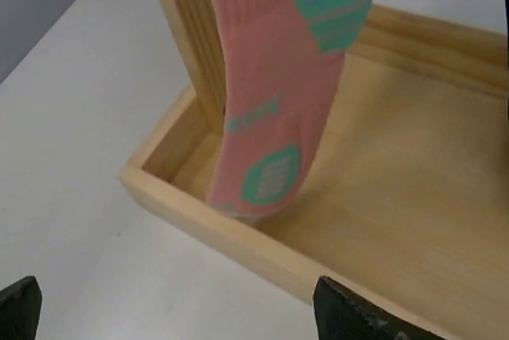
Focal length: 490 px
**Question:** how far left-right is the wooden base tray at (407, 213) relative to the hand
Round it.
**Answer:** right: 17cm

**Question:** Along the direction of approach, how far does the wooden base tray at (407, 213) lie ahead of the tips? Round it.
**Answer:** 15cm

